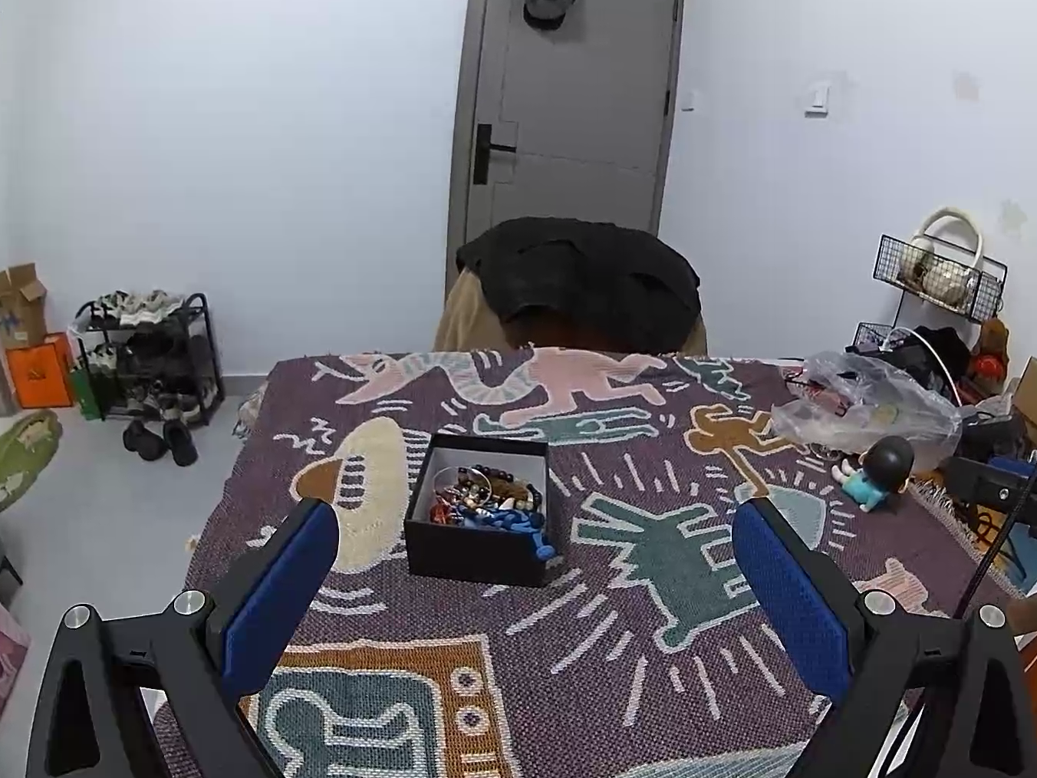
Prompt: Actual length of the dark jacket at column 583, row 283, please.
A. 89 centimeters
B. 160 centimeters
C. 50 centimeters
Response: C

Prompt: Quick check: how far is the black-haired doll at column 882, row 471 from the patterned purple blanket at column 606, row 636?
A. 36 centimeters
B. 51 centimeters
Response: A

Prompt: Of the dark jacket at column 583, row 283 and the small black box at column 483, row 525, which one is farther from the camera?
A. the dark jacket
B. the small black box
Response: A

Prompt: I need the actual distance from the small black box at column 483, row 525 to the dark jacket at column 583, row 283, not the on-screen one.
A. 26 centimeters
B. 64 centimeters
C. 40 centimeters
Response: B

